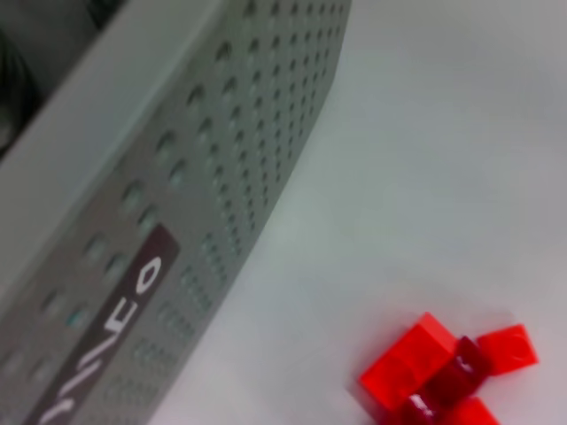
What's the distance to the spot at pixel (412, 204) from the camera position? Its depth is about 23.1 centimetres.
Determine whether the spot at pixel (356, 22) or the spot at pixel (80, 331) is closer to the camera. I'd say the spot at pixel (80, 331).
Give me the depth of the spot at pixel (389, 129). Looks like 24.3 centimetres.
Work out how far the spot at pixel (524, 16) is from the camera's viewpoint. Estimated at 26.5 centimetres.
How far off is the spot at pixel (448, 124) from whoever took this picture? Approximately 24.4 centimetres.
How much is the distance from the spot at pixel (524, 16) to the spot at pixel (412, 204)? Straight line: 11.6 centimetres.
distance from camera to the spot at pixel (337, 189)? Its depth is about 23.3 centimetres.
